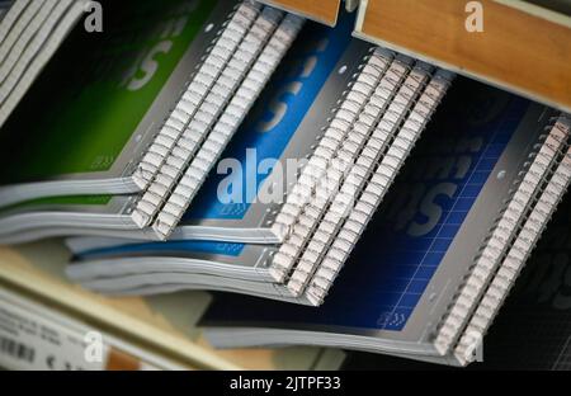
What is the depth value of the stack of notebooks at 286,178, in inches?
48.1 in
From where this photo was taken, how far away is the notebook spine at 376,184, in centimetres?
121.1 cm
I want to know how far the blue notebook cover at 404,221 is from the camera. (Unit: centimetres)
128.0 cm
